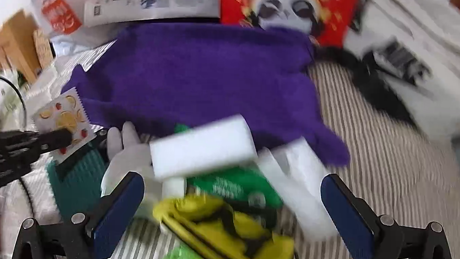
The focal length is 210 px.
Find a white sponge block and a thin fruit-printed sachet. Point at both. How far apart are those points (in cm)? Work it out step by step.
White sponge block: pixel (201, 148), depth ≈ 15.3 cm
Thin fruit-printed sachet: pixel (62, 121), depth ≈ 17.0 cm
Offset across the image ≈ 16.3 cm
Depth offset = 17.0 - 15.3 = 1.7 cm
Distance = √(offset across the image² + depth offset²) = √(16.3² + 1.7²) = 16.4 cm
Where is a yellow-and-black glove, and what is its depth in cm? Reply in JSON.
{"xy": [228, 229], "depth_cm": 14.8}
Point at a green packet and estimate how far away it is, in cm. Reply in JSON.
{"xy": [238, 185], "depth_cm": 19.7}
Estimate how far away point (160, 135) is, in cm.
23.6
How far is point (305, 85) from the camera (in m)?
0.25
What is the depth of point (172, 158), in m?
0.16
